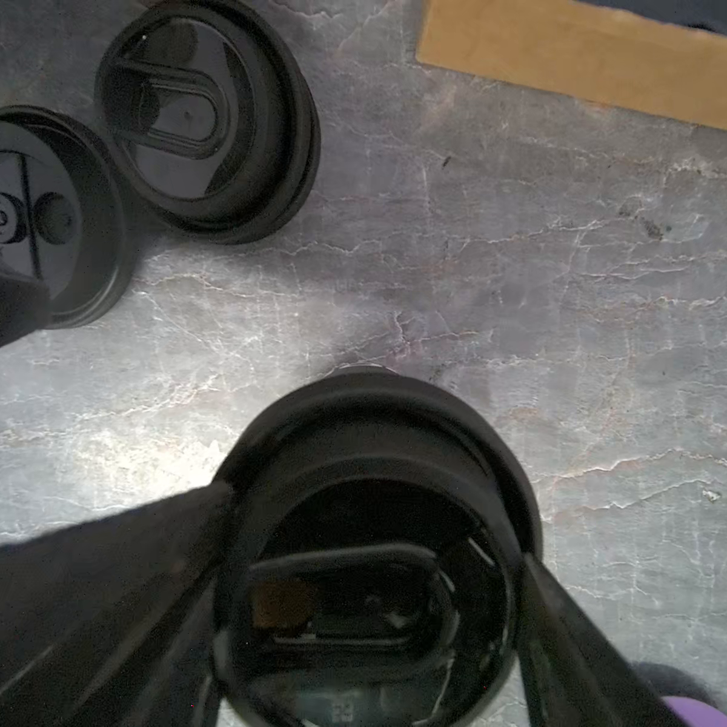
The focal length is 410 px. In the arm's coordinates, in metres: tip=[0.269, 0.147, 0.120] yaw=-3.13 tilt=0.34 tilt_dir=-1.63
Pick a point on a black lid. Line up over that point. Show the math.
Black lid: pixel (18, 195)
Spot straight below the gripper: (366, 584)
Gap right in the picture ≈ -0.140 m
Gap up in the picture ≈ 0.099 m
Picture right, in the arm's axes = (cos(yaw), sin(yaw)) = (cos(-3.13), sin(-3.13)) = (-1.000, -0.012)
Picture up, in the arm's axes = (-sin(yaw), cos(yaw)) = (0.012, -1.000)
Move = gap right × picture right + gap up × picture up = -0.140 × (-1.000, -0.012) + 0.099 × (0.012, -1.000) = (0.141, -0.097) m
Goal = tip + move = (0.269, 0.147) + (0.141, -0.097) = (0.410, 0.050) m
Distance to move = √(0.141² + (-0.097)²) = 0.171 m
Already lined up (within 0.02 m)? 0.171 ≥ 0.02, so no
